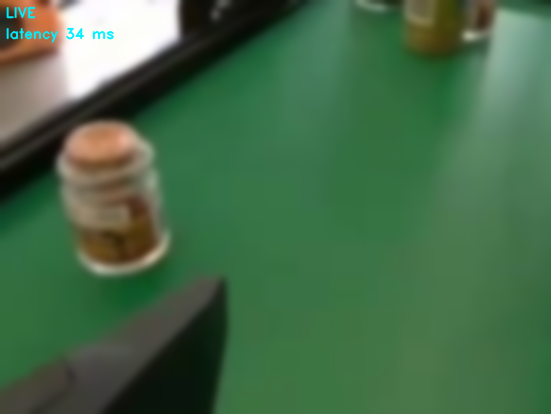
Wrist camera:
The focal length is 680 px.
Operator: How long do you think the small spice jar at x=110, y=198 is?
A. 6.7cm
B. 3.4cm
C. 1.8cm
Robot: A
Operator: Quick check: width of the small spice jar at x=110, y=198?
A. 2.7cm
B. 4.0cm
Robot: B
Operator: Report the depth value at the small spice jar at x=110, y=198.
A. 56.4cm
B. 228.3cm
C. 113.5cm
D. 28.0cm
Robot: D
